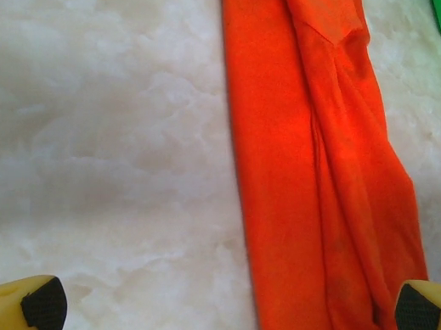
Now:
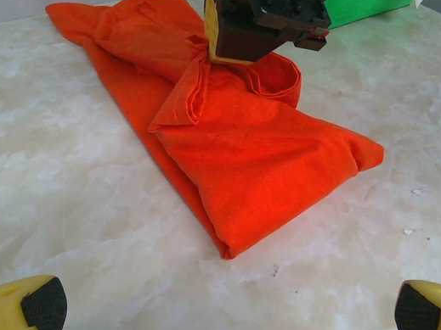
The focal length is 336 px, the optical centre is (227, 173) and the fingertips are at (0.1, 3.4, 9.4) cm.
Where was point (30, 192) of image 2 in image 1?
[81, 59]
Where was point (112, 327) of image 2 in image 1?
[107, 270]
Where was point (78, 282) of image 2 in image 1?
[93, 202]
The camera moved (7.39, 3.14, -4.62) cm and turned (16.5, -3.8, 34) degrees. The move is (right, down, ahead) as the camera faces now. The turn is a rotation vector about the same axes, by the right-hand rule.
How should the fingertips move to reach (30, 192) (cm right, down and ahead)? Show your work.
In image 1: (81, 59)
Lens distortion: small
Without the rotation = (81, 59) rotated by (-16.5, 3.8, -34) degrees = (99, 245)
Disparity in x = 99 - 30 = 69 px
Pixels from centre = 99 - 227 = -128 px
Depth = (focal length * move right - pixels from centre * move ahead) / disparity = (336 * 7.39 - (-128) * (-4.62)) / 69 = (2483.04 - 591.36) / 69 = 1891.68 / 69 = 27.4 cm
Right of the camera: about -16.3 cm
Down from the camera: about 1.6 cm
Offset = (right, down, depth) - fingertips = (-16.3, 1.6, 27.4) - (0.1, 3.4, 9.4) = (-16.4, -1.8, 18.0) cm
Between the fingers? no
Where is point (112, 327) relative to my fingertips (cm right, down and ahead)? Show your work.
In image 1: (107, 270)
Lens distortion: small
Without the rotation = (107, 270) rotated by (-16.5, 3.8, -34) degrees = (229, 435)
Disparity in x = 229 - 112 = 117 px
Pixels from centre = 229 - 227 = 2 px
Depth = (focal length * move right - pixels from centre * move ahead) / disparity = (336 * 7.39 - 2 * (-4.62)) / 117 = (2483.04 - (-9.24)) / 117 = 2492.28 / 117 = 21.3 cm
Right of the camera: about -7.4 cm
Down from the camera: about 9.9 cm
Offset = (right, down, depth) - fingertips = (-7.4, 9.9, 21.3) - (0.1, 3.4, 9.4) = (-7.5, 6.5, 11.9) cm
Between the fingers? no
